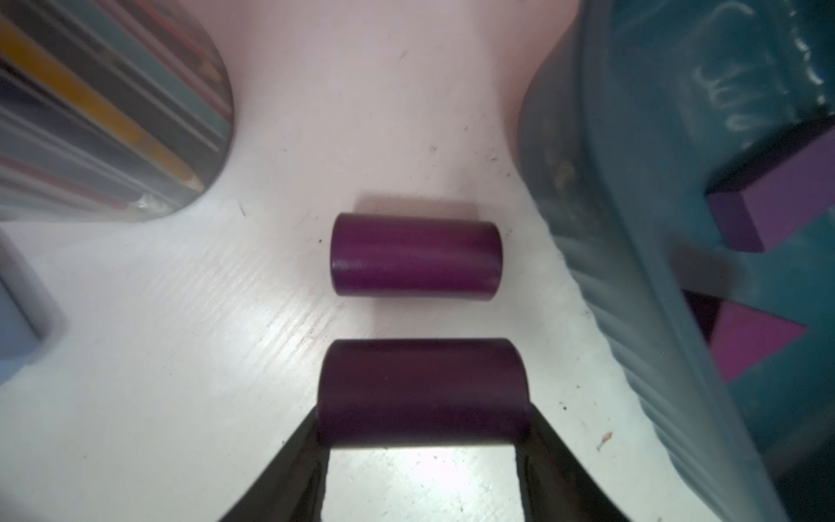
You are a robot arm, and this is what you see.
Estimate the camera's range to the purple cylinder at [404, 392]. Approx. 0.08 m.
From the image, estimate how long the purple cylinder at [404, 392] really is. Approx. 0.06 m.
